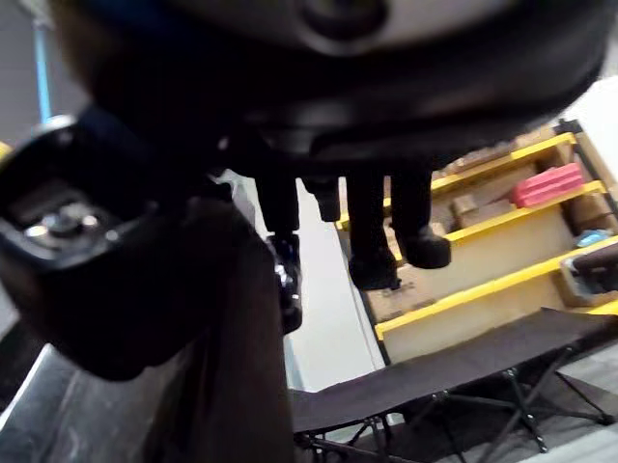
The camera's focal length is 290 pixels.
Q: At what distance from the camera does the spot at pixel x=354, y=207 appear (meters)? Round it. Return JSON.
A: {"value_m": 0.11}
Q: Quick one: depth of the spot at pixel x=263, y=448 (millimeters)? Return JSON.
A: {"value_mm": 67}
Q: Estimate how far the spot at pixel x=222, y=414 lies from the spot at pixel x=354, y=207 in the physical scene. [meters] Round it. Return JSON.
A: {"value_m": 0.08}
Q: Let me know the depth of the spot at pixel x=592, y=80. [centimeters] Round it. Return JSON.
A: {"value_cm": 5}
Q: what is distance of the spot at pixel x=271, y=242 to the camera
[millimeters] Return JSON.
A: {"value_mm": 109}
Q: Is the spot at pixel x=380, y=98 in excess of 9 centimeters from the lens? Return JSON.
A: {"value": false}
